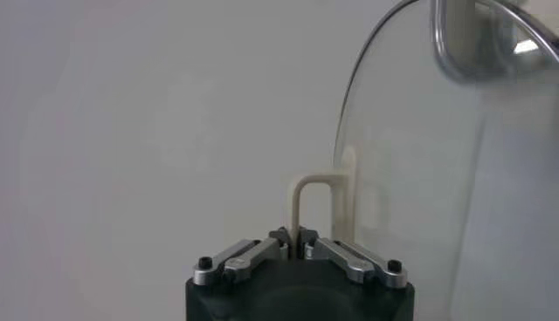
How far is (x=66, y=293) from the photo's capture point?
0.647 metres

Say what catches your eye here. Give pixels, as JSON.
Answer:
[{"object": "cover", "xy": [410, 167]}]

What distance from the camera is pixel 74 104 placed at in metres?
0.594

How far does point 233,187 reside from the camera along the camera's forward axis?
0.595 meters

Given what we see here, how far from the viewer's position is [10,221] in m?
0.626

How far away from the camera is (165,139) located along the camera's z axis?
1.934ft

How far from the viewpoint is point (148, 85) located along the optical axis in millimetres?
579

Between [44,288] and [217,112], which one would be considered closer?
[217,112]

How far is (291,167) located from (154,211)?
0.307 metres

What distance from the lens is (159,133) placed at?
1.932 ft

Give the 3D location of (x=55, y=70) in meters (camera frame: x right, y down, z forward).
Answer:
(-0.460, -0.195, 0.586)

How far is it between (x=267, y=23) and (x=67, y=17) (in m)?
0.404

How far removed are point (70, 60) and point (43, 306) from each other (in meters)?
0.552

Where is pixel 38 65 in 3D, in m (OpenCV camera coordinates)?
(-0.494, -0.204, 0.586)

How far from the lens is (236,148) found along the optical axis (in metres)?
0.585

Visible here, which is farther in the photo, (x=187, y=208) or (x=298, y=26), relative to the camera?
(x=187, y=208)

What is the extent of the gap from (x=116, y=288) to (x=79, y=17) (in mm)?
577
